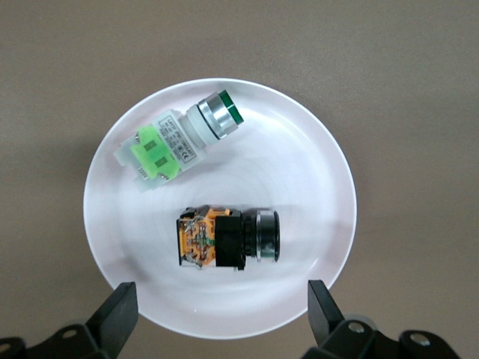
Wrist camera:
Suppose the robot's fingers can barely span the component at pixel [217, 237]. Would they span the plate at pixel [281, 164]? no
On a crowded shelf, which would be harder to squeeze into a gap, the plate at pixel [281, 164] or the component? the plate
